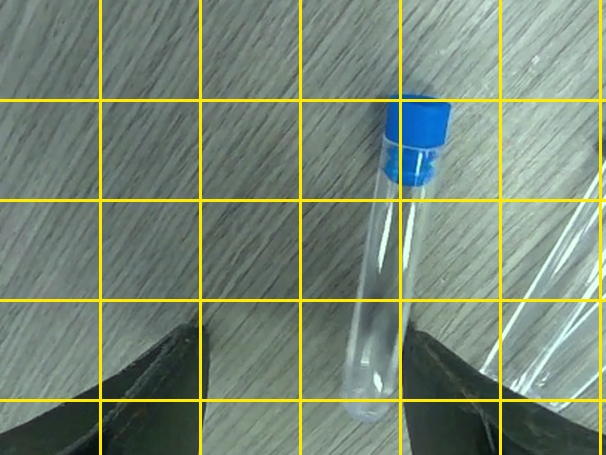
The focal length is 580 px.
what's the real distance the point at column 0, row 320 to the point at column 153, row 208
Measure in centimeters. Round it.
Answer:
Somewhere around 5 cm.
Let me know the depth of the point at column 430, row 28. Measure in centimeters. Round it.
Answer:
12 cm.
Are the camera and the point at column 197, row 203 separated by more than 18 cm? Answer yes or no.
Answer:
no
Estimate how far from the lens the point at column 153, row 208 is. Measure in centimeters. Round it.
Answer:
14 cm, roughly.
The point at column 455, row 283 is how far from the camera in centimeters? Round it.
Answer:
About 14 cm from the camera.
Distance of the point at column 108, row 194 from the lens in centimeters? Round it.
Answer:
Around 14 cm.
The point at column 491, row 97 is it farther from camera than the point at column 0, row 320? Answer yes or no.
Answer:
no
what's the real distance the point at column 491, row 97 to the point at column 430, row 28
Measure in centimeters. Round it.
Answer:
About 2 cm.
